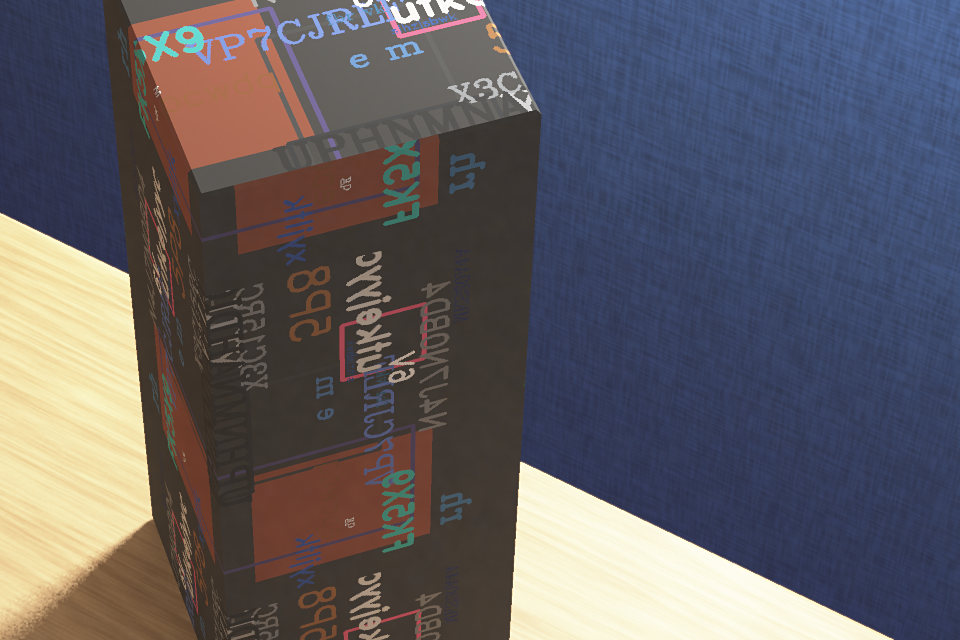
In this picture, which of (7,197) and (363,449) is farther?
(7,197)

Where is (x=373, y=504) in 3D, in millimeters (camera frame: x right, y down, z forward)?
(-24, 42, 687)

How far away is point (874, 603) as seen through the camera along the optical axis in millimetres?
1352

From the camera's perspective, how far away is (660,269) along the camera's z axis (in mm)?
1270

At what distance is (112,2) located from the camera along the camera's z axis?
2.066 feet

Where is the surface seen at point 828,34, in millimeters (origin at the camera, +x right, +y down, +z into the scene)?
(129, -106, 1124)

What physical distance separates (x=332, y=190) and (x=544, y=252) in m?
0.704

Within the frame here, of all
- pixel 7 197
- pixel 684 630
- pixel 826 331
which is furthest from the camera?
pixel 7 197

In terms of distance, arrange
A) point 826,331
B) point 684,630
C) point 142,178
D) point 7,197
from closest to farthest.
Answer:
point 142,178 < point 684,630 < point 826,331 < point 7,197

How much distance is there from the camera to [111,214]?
146.1cm

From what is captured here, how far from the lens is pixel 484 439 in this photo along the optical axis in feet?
2.243

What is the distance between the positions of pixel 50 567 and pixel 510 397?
0.523ft

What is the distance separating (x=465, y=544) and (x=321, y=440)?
6.5cm

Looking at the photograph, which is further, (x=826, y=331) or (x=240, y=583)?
(x=826, y=331)

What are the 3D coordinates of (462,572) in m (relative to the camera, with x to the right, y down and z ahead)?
(-0.004, 0.060, 0.721)

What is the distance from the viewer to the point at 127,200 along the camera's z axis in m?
0.682

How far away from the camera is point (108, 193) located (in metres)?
1.450

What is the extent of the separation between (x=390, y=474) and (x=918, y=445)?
2.014ft

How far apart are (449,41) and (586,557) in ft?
0.667

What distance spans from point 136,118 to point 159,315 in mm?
58

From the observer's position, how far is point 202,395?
0.649 metres

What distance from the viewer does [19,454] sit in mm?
796

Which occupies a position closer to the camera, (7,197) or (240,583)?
(240,583)
